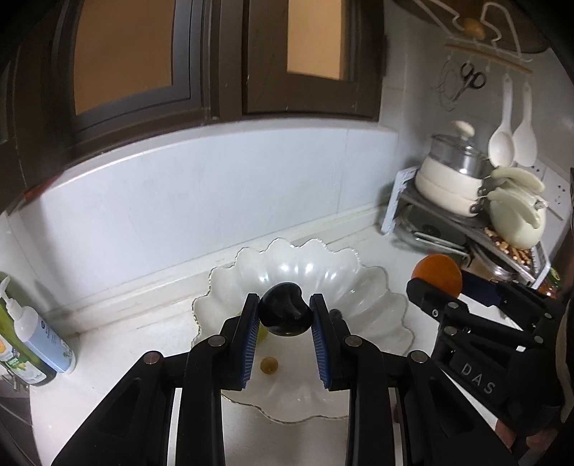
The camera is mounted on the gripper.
Of the counter at [118, 344] and pixel [236, 330], the one farther from the camera is the counter at [118, 344].
Of pixel [341, 167] and pixel [156, 210], the one farther from the camera is pixel [341, 167].
Of pixel [277, 417] and pixel [357, 261], the one farther from the camera is pixel [357, 261].
The distance from the camera to pixel [222, 298] is 30 cm.
In camera coordinates, pixel [149, 142] has a depth of 23 cm.
Measured in 3D, the distance from the counter at [118, 344] to pixel [357, 261] is 42 cm.
